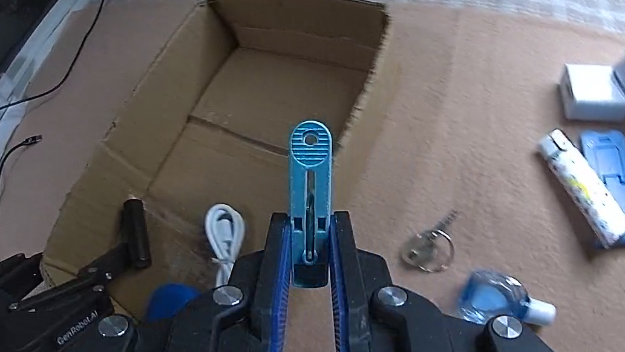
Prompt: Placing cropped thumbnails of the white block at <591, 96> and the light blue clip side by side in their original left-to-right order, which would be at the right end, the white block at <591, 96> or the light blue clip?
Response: the white block

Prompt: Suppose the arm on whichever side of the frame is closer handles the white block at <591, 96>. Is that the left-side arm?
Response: no

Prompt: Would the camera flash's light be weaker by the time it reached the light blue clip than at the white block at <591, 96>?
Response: no

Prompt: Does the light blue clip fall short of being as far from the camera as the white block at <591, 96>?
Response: yes

